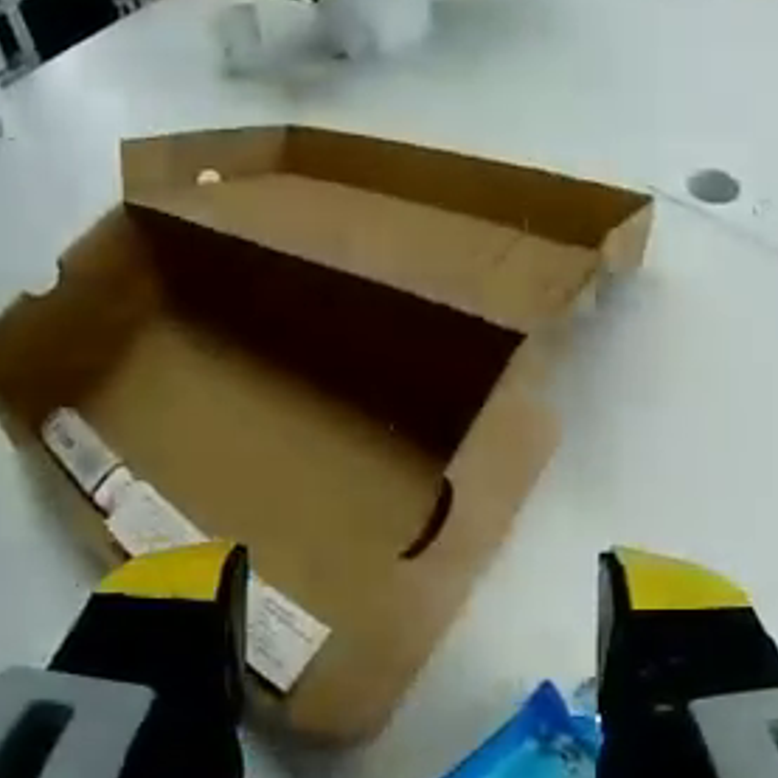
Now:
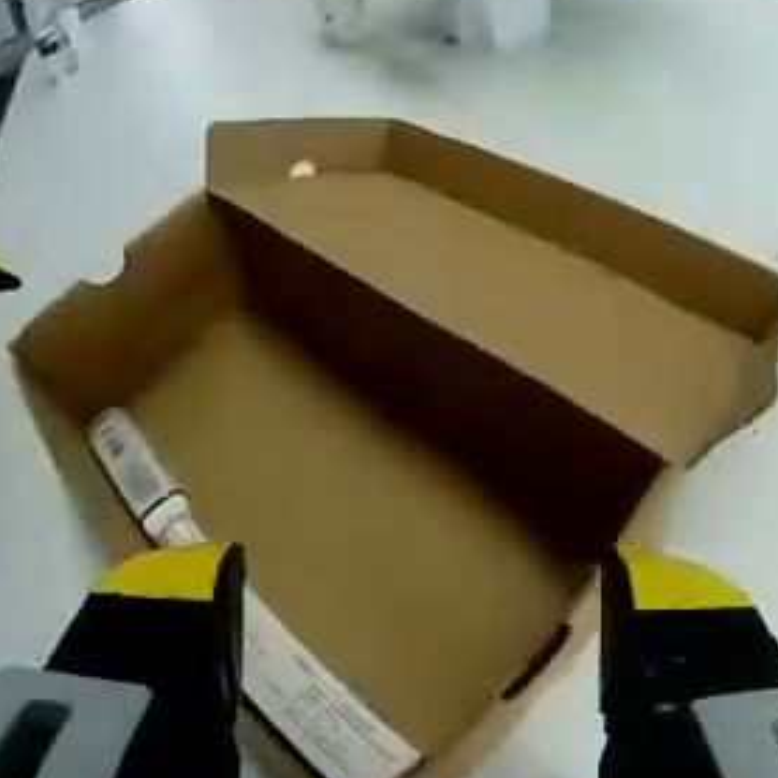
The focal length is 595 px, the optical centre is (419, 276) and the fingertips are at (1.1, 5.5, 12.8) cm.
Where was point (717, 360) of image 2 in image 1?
[575, 266]
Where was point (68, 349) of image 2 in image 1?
[16, 354]
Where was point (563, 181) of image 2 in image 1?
[444, 152]
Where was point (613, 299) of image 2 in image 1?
[491, 238]
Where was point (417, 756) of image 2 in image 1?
[328, 631]
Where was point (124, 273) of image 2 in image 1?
[59, 283]
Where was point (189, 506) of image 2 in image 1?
[132, 474]
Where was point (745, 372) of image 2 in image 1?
[595, 267]
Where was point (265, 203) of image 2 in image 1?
[176, 202]
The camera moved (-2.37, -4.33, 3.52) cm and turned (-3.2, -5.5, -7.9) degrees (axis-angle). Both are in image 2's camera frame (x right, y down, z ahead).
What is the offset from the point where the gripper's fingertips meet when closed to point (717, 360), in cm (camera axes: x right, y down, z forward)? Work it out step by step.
Match in image 1: (575, 266)
Lens distortion: too large to triangulate
Estimated depth ≈ 25.4 cm
Right of the camera ≈ 14.0 cm
Down from the camera ≈ 4.0 cm
From the fingertips = (right, down, depth) − fingertips = (14.0, 4.0, 25.4) − (1.1, 5.5, 12.8) = (12.9, -1.5, 12.6) cm
Between the fingers? no
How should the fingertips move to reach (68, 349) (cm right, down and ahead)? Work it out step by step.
Match in image 1: (16, 354)
Lens distortion: too large to triangulate
Estimated depth ≈ 29.4 cm
Right of the camera ≈ -19.9 cm
Down from the camera ≈ 4.2 cm
From the fingertips = (right, down, depth) − fingertips = (-19.9, 4.2, 29.4) − (1.1, 5.5, 12.8) = (-21.0, -1.3, 16.6) cm
Between the fingers? no
